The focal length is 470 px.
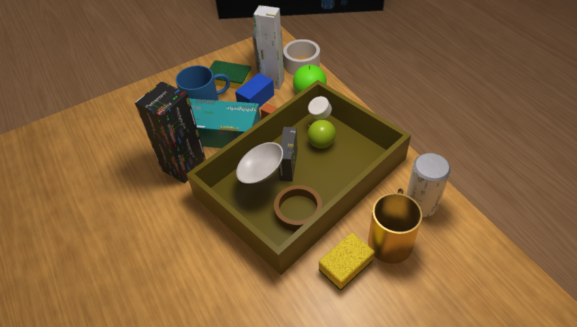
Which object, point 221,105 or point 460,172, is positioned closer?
point 221,105

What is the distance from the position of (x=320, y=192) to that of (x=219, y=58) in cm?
52.6

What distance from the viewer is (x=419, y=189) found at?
34.09 inches

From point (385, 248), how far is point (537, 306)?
0.886 ft

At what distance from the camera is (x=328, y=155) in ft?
3.403

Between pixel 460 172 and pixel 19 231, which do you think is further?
pixel 460 172

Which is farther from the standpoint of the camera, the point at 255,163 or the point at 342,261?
the point at 255,163

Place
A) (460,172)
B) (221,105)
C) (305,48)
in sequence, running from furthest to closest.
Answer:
(460,172)
(305,48)
(221,105)

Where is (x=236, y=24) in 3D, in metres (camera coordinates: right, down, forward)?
(-0.278, -0.739, 2.523)

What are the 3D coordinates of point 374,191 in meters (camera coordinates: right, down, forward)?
(0.177, 0.058, 0.972)

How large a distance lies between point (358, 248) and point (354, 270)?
44mm

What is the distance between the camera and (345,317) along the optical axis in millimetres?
806

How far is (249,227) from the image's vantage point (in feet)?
2.766

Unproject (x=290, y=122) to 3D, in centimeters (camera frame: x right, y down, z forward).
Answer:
(0.5, -9.3, 108.7)

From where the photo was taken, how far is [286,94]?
1177mm

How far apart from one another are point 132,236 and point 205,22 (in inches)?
73.08

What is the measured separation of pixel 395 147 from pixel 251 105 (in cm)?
33.6

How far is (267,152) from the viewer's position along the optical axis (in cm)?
96.2

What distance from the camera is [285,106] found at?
3.411 ft

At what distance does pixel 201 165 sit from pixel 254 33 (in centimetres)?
40.4

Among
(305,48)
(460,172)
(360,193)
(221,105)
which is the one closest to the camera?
(360,193)

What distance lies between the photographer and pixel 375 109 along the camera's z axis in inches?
81.03

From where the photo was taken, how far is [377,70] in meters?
2.225
